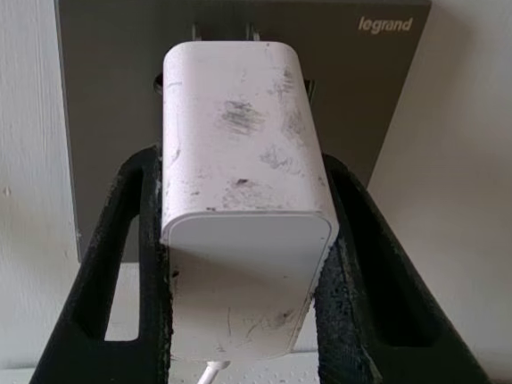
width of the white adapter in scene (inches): 1
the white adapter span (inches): 3
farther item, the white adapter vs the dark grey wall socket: dark grey wall socket
